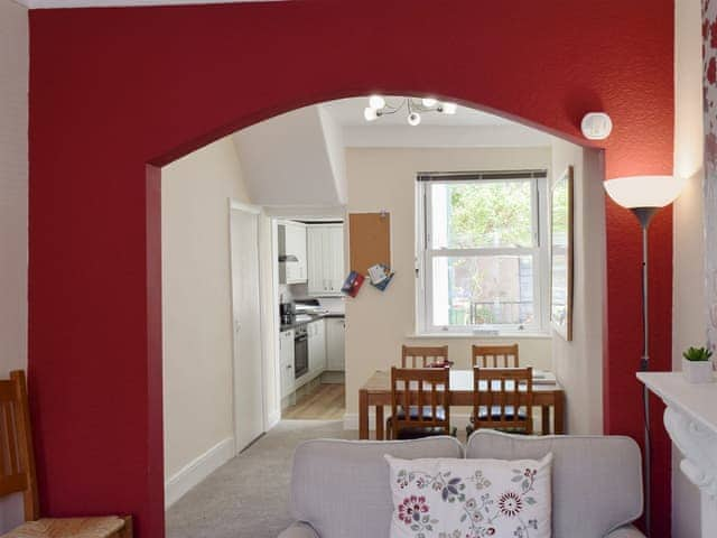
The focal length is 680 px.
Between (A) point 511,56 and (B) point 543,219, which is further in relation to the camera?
(B) point 543,219

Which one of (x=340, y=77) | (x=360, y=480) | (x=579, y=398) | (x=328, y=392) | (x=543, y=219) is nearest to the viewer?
(x=360, y=480)

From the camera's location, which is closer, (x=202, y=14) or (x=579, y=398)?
(x=202, y=14)

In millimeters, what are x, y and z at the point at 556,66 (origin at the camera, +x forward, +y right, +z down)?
(2701, 785, -802)

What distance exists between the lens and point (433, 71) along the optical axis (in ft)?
9.04

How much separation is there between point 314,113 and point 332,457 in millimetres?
3378

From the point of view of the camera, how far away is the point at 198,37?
2848 mm

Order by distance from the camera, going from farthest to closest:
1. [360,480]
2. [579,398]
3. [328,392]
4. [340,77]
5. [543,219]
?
[328,392]
[543,219]
[579,398]
[340,77]
[360,480]

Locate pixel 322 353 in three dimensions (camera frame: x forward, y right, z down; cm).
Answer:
(893, -48, 111)

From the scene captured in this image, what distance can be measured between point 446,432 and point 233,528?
4.55ft

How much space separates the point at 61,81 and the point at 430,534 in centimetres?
235

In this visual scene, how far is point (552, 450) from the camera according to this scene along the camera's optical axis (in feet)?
7.76

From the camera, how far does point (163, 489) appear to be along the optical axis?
3.00 m

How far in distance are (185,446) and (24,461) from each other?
1.82 m

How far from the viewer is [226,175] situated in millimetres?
5383

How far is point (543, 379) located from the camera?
177 inches

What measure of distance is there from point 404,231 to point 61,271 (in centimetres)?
364

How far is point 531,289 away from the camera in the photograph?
6.07 m

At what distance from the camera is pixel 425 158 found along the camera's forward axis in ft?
20.0

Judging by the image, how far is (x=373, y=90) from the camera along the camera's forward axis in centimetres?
281

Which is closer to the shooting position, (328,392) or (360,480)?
(360,480)

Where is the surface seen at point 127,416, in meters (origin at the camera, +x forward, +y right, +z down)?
(2.88, -0.98, 0.62)

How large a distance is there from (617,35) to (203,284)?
3215mm
